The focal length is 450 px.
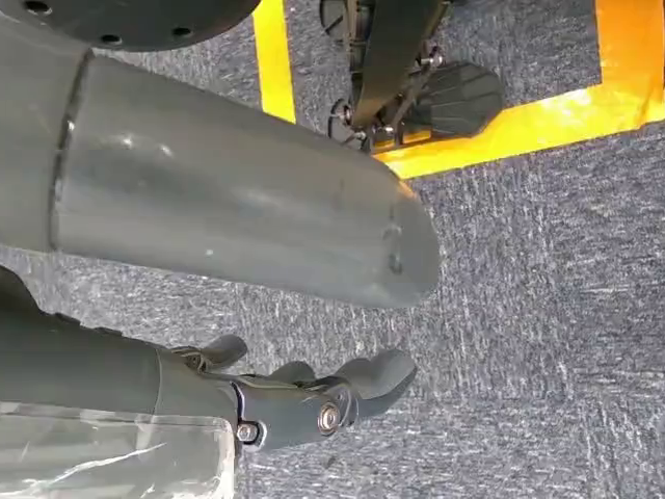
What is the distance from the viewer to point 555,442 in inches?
21.87

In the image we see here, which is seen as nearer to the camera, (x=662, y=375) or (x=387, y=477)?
(x=662, y=375)

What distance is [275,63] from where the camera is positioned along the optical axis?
2.358 feet

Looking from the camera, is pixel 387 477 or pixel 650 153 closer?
pixel 650 153

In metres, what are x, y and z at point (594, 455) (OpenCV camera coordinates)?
(0.301, 0.239, 0.539)

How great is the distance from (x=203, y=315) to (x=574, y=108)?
0.631m

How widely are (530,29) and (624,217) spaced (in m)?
0.248

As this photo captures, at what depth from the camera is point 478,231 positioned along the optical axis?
59.1cm

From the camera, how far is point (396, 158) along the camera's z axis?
63.4 centimetres

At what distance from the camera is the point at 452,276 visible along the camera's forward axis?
60.5 cm

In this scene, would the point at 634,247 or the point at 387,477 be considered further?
the point at 387,477

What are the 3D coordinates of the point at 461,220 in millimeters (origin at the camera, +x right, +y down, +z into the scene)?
(166, -37, 599)

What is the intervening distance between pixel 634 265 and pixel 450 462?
33.0 cm

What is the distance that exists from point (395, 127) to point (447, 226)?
0.146 meters

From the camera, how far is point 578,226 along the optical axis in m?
0.543

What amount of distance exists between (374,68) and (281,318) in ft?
1.440

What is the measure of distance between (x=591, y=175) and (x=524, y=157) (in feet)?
0.245

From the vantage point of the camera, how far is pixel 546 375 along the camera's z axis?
0.559 meters

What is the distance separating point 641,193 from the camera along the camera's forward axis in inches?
20.36

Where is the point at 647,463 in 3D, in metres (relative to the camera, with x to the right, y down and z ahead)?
(0.345, 0.235, 0.518)

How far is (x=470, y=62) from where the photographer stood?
58.3 cm
